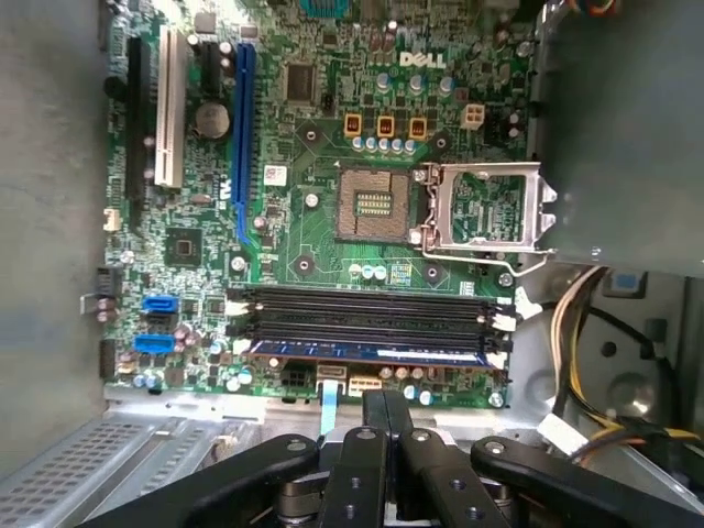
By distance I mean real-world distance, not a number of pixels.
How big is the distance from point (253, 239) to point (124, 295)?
0.085 metres

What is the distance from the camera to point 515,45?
24.4 cm

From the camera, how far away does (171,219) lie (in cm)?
25.5

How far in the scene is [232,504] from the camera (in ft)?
0.298

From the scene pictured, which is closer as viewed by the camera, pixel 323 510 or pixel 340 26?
pixel 323 510

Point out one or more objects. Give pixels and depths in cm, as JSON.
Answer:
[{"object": "green motherboard", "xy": [319, 143], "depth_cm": 25.0}, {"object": "ram", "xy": [375, 351], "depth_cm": 24.1}]

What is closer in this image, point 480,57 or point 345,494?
point 345,494

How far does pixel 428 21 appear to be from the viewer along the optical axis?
0.245 meters

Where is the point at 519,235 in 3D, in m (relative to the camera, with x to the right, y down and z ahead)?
(0.093, -0.019, 0.242)

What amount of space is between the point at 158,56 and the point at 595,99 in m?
0.231

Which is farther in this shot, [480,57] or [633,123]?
[480,57]

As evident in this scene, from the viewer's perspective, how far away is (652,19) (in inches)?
6.15

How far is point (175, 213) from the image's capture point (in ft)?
0.835

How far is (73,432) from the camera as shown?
240 mm

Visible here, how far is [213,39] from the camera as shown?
24.6cm

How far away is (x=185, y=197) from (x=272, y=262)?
64mm

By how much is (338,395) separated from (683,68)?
0.211 meters

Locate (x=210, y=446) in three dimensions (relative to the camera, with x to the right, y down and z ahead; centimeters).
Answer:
(-7.8, 9.6, 23.6)
